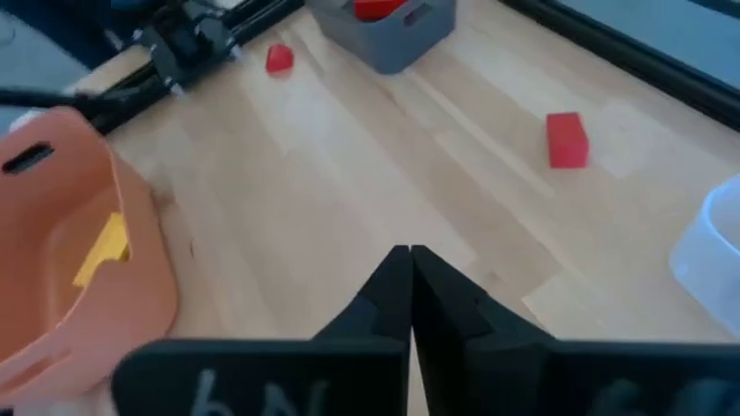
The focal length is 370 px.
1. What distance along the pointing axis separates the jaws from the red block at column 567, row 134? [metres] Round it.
Around 0.24m
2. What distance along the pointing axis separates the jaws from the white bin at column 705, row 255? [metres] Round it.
Around 0.11m
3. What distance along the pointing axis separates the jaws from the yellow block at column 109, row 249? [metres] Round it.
Around 0.27m
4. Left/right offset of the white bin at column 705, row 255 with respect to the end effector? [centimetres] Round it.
20cm right
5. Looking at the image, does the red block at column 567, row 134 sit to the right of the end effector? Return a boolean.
True
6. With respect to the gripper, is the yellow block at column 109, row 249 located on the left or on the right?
Left
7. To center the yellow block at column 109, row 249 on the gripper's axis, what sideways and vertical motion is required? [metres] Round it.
0.30m left and 0.13m down
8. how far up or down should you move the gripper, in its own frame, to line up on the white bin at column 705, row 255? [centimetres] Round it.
5cm down
